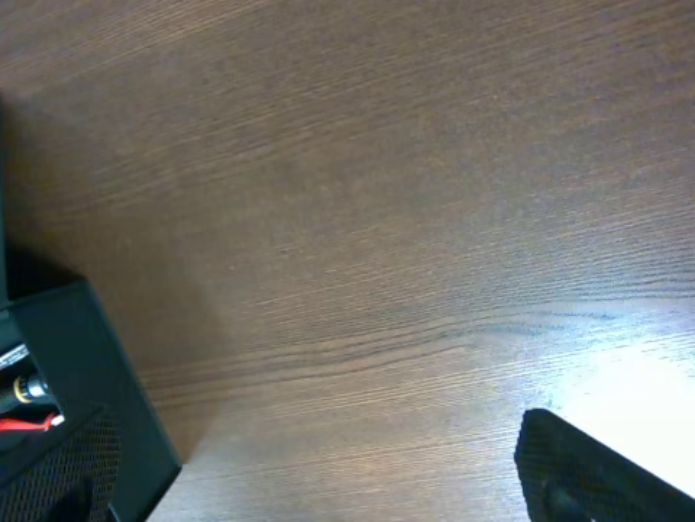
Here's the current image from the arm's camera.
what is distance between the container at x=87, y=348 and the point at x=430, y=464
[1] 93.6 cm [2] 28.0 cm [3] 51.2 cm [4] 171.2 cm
2
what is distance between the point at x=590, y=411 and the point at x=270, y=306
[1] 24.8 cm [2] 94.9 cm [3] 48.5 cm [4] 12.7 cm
1
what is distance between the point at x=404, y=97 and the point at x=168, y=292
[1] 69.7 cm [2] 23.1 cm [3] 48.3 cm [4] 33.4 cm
2
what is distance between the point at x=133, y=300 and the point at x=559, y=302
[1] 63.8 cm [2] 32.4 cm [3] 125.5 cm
2
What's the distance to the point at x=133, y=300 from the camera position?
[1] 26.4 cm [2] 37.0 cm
2
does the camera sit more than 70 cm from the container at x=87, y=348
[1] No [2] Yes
1
